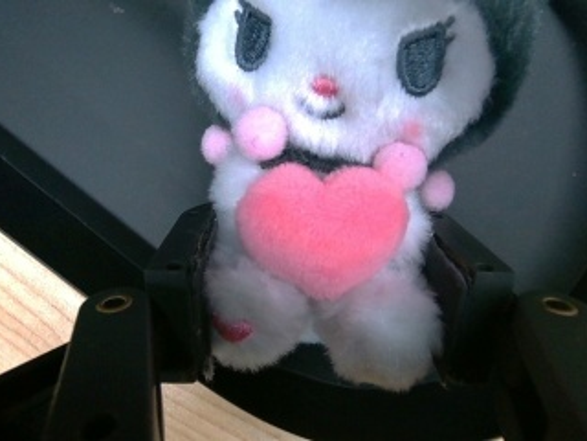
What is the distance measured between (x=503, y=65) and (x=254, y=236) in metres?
0.054

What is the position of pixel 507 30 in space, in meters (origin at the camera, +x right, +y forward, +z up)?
(0.037, 0.070, 0.033)

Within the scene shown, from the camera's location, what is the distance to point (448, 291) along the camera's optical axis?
0.077m

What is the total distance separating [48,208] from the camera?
11.1 centimetres

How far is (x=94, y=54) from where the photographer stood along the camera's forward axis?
4.50 inches

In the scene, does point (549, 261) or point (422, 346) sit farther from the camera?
point (549, 261)

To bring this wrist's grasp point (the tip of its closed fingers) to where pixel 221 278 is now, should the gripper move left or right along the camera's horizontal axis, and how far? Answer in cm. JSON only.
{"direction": "left", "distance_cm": 1.8}

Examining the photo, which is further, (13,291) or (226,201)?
(13,291)

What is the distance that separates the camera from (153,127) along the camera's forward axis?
118mm

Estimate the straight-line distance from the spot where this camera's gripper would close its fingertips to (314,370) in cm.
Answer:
4.7

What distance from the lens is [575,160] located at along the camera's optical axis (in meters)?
0.124

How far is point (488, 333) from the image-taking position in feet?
0.244

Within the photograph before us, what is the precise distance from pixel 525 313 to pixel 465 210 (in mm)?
63

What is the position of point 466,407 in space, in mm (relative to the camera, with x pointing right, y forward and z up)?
(47, 110, -51)

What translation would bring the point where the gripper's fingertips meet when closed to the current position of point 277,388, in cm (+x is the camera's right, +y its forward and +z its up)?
(-0.9, 0.5, -4.3)

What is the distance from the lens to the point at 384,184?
0.071 m

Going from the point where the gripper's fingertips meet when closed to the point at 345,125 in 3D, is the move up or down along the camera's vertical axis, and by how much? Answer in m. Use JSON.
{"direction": "up", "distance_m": 0.023}

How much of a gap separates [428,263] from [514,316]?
2.0 centimetres

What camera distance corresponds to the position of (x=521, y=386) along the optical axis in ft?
0.212

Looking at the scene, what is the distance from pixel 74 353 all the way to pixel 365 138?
0.057 meters

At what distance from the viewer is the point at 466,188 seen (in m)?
0.124

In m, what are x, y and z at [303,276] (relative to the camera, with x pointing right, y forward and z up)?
(0.002, 0.071, -0.010)

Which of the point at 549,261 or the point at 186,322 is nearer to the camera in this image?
the point at 186,322

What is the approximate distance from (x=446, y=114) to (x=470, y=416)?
85 millimetres
